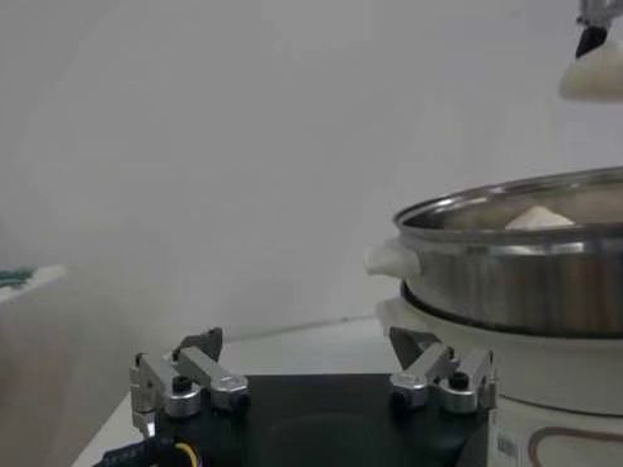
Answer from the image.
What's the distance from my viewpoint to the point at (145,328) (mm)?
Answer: About 776 millimetres.
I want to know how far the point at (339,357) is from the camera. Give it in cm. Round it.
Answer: Looks like 63 centimetres.
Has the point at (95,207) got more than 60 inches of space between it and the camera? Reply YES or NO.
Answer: NO
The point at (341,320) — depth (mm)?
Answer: 772 millimetres.
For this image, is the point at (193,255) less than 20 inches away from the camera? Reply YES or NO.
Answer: NO
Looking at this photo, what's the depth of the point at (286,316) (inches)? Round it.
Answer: Close to 30 inches.
